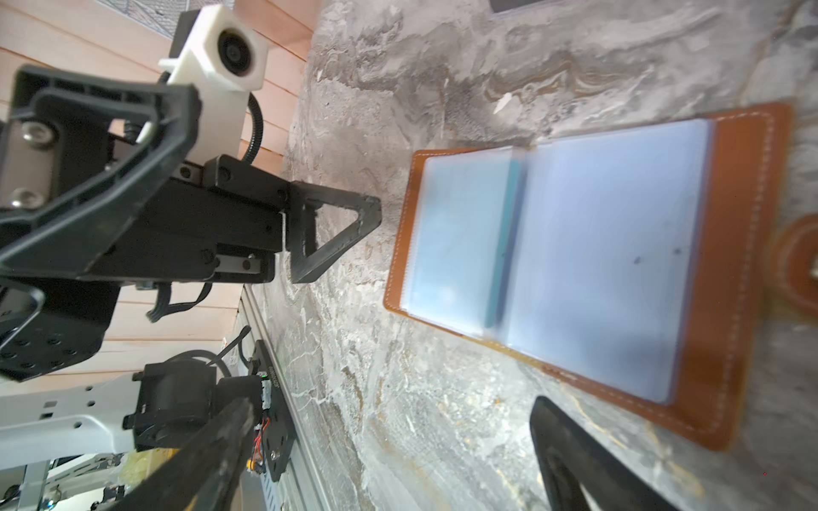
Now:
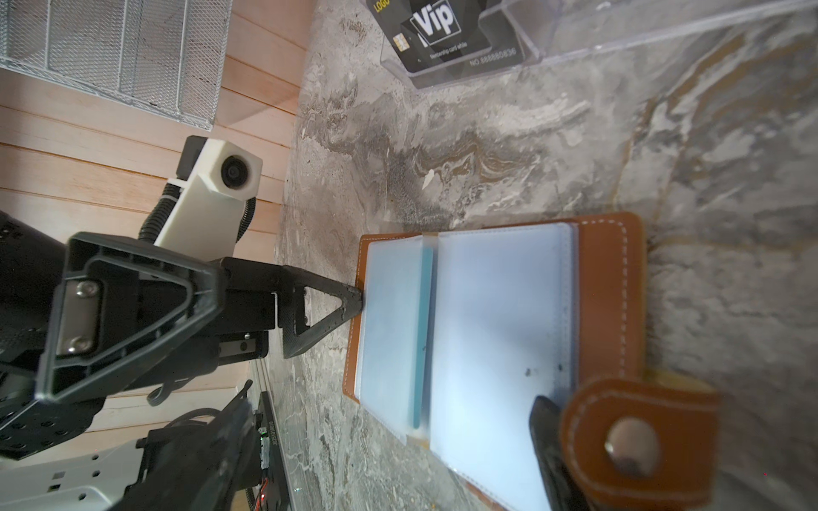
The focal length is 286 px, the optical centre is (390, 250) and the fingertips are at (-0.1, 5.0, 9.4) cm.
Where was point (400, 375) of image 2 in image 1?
[469, 281]
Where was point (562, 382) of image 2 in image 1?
[678, 264]
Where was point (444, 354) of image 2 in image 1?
[531, 255]
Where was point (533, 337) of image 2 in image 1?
[651, 226]
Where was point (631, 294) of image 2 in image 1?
[770, 177]
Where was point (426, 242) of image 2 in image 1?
[515, 152]
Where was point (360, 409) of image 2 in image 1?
[401, 332]
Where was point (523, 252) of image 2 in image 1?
[647, 150]
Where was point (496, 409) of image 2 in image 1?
[596, 296]
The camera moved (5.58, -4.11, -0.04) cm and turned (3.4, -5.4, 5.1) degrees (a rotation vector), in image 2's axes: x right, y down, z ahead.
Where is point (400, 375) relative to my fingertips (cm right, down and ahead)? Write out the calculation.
Same point in image 1: (469, 281)
Lens distortion: small
With the camera's turn undone = (469, 281) rotated by (-3.4, 5.4, -5.1) degrees = (503, 291)
Shift in x = 503 - 400 = 103 px
Pixels from centre = 503 - 390 = 113 px
Depth = (focal length * move right - pixels from centre * move ahead) / shift = (286 * 5.58 - 113 * (-0.04)) / 103 = (1595.88 - (-4.52)) / 103 = 1600.4 / 103 = 15.5 cm
Right of the camera ≈ 0.5 cm
Down from the camera ≈ 6.3 cm
From the fingertips = (right, down, depth) - fingertips = (0.5, 6.3, 15.5) - (-0.1, 5.0, 9.4) = (0.6, 1.3, 6.1) cm
If I closed now, would that point be between the fingertips? no
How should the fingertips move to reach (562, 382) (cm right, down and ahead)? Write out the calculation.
Same point in image 1: (678, 264)
Lens distortion: small
With the camera's turn undone = (678, 264) rotated by (-3.4, 5.4, -5.1) degrees = (740, 254)
Shift in x = 740 - 562 = 178 px
Pixels from centre = 740 - 390 = 350 px
Depth = (focal length * move right - pixels from centre * move ahead) / shift = (286 * 5.58 - 350 * (-0.04)) / 178 = (1595.88 - (-14)) / 178 = 1609.88 / 178 = 9.0 cm
Right of the camera ≈ 5.5 cm
Down from the camera ≈ 3.9 cm
From the fingertips = (right, down, depth) - fingertips = (5.5, 3.9, 9.0) - (-0.1, 5.0, 9.4) = (5.6, -1.1, -0.4) cm
If I closed now, would that point be between the fingertips? no
